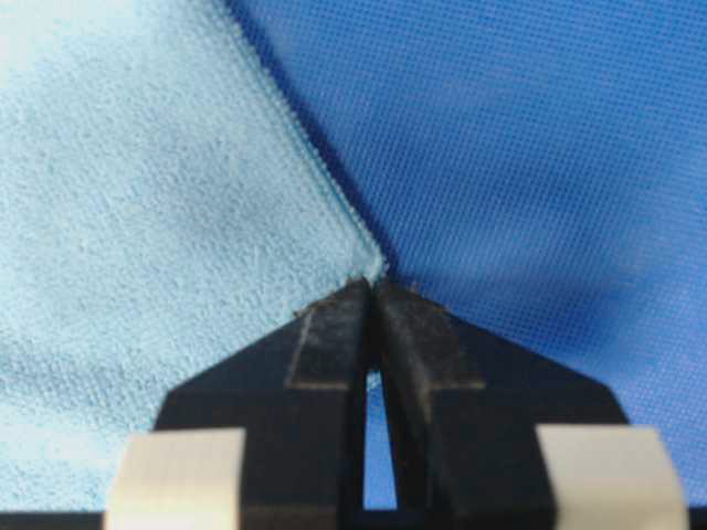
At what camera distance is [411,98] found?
0.143 metres

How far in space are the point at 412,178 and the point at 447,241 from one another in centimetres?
1.5

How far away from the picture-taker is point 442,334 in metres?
0.108

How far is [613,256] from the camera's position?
147 millimetres

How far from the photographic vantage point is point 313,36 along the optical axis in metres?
0.142

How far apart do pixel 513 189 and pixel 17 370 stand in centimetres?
11.7

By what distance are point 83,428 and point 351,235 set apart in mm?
76

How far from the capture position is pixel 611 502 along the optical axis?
68 millimetres

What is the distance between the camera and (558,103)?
0.142 meters

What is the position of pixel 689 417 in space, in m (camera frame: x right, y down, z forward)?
(0.072, 0.030, 0.152)

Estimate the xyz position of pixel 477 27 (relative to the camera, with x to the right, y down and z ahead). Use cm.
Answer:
(2.5, -4.9, 14.0)

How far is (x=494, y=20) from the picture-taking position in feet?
0.459

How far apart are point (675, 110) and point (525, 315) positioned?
5.0cm

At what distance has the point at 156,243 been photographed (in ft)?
0.534

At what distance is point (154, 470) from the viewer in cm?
7.1

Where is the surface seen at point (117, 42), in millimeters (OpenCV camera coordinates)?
(-52, -52, 161)

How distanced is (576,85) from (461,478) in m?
0.097
